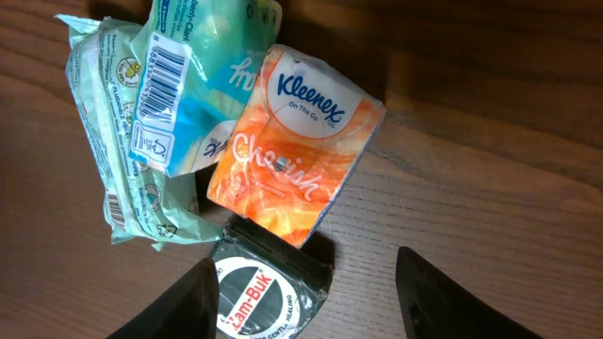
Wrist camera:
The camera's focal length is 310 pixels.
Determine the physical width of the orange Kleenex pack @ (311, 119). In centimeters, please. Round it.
5 cm wide.
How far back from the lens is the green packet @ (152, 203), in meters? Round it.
0.14 m, roughly.
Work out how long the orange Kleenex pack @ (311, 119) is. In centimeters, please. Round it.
7 cm end to end.
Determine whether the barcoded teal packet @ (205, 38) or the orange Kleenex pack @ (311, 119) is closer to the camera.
The barcoded teal packet sits closer.
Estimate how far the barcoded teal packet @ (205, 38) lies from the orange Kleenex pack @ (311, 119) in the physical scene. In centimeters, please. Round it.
Somewhere around 5 cm.
